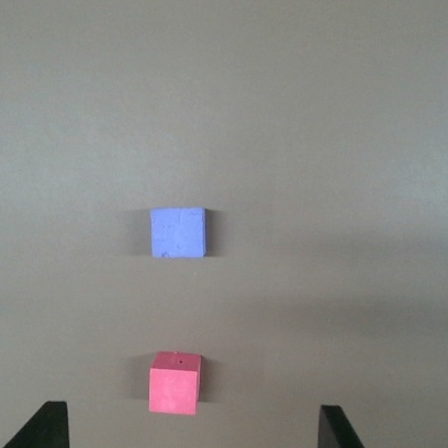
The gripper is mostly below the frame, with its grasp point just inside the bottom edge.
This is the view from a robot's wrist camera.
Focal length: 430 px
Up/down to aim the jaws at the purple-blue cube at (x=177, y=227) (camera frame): up
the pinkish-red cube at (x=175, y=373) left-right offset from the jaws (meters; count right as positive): -0.048
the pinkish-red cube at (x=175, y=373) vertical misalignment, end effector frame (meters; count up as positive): -0.103
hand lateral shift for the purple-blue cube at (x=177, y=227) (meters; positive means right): -0.042
